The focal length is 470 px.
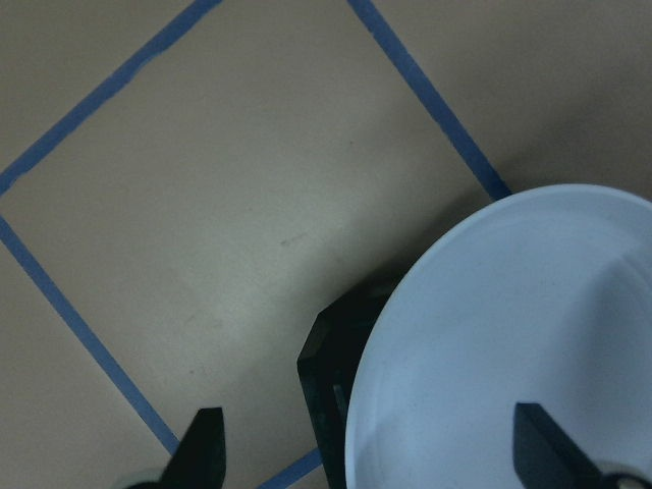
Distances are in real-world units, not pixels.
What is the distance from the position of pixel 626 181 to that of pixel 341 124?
5.88 inches

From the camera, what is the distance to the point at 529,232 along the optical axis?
0.674 ft

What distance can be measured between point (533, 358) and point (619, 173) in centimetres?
10.7

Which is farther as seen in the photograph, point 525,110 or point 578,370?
point 525,110

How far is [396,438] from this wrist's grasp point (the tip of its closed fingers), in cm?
5.3

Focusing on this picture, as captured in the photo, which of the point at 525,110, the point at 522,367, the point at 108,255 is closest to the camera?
the point at 522,367

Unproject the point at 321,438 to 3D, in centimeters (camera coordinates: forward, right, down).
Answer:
(18.4, -0.3, 7.5)

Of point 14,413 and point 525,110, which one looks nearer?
point 525,110

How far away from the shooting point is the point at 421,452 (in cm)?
21.0

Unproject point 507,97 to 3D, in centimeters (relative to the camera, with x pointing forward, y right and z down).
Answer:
(24.3, 9.2, -7.7)

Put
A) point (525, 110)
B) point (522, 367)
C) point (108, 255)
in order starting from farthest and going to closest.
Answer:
point (108, 255) > point (525, 110) > point (522, 367)

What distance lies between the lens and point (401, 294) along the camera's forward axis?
18.6 centimetres

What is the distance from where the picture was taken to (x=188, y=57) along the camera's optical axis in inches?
10.00

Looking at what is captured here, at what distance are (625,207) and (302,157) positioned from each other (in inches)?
6.03

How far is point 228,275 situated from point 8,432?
0.565ft

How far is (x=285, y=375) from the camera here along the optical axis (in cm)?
27.0

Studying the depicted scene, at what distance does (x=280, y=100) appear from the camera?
0.253m

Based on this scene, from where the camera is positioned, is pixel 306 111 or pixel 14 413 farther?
pixel 14 413

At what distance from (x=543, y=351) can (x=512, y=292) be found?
3.4cm

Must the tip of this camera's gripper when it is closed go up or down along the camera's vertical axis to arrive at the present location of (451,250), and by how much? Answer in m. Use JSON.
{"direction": "up", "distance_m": 0.056}

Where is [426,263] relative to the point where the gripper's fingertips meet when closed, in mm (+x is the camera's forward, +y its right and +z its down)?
(27, 26, -51)

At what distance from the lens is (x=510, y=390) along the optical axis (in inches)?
8.65

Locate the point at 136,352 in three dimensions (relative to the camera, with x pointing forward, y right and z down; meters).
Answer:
(0.276, -0.113, 0.062)

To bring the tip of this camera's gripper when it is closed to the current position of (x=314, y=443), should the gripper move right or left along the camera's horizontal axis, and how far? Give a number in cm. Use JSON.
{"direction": "left", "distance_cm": 2.1}

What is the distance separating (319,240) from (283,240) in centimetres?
2.0

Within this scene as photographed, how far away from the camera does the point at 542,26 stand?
0.237 m

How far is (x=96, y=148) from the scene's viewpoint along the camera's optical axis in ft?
0.866
